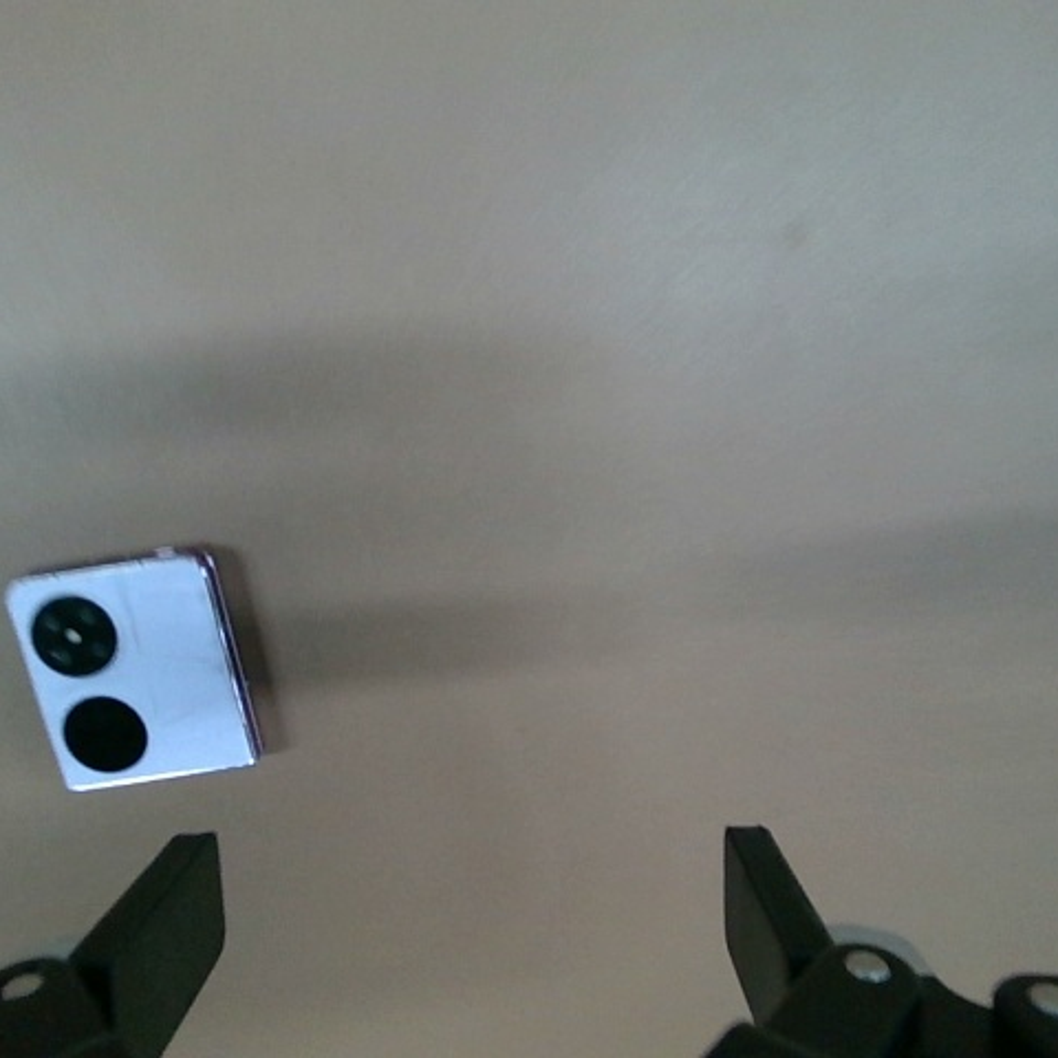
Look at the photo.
### For my lab report, what is the width of the phone @ (131, 651)?
1. 0.053 m
2. 0.074 m
2

### Distance of the phone @ (131, 651) from the lens?
1. 0.305 m
2. 0.218 m
1

